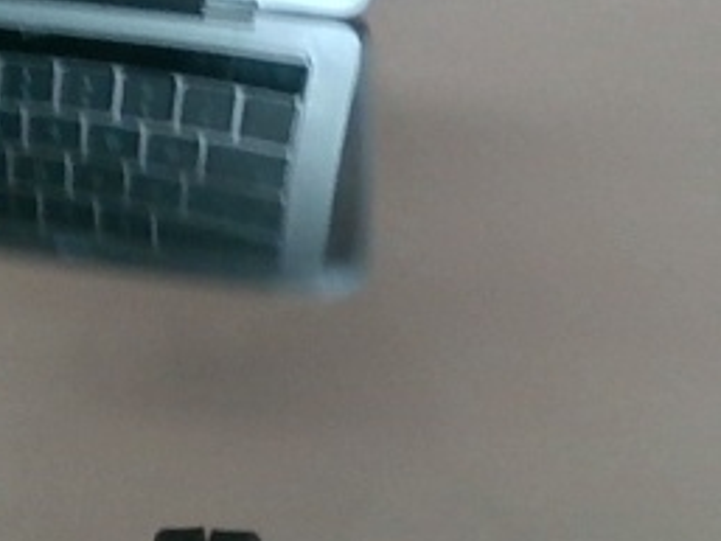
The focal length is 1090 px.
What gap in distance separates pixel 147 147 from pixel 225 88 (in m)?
0.031

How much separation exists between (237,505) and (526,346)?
0.375 feet

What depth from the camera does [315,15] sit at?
31.6 cm

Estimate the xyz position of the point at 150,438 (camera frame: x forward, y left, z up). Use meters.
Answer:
(0.370, 0.072, -0.057)

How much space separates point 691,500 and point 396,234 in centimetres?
13.8

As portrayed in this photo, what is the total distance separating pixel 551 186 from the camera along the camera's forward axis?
337 mm

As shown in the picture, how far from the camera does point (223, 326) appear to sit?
0.355 m

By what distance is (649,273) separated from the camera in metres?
0.348

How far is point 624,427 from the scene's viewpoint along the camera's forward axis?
0.368 m

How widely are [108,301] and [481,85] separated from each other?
0.452 feet

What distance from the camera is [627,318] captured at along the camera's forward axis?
35.3cm

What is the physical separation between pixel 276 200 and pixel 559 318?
0.098m

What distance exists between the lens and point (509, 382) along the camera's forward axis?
36.2 centimetres

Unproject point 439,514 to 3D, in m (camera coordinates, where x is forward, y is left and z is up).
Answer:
(0.380, -0.026, -0.083)

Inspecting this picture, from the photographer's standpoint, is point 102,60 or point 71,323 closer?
point 102,60

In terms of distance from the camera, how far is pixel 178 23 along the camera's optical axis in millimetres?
314

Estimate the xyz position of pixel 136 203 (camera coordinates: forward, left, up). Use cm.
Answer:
(33.9, 7.1, 2.1)

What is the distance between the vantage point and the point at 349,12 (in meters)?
0.311

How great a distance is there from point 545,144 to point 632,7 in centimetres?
4.7
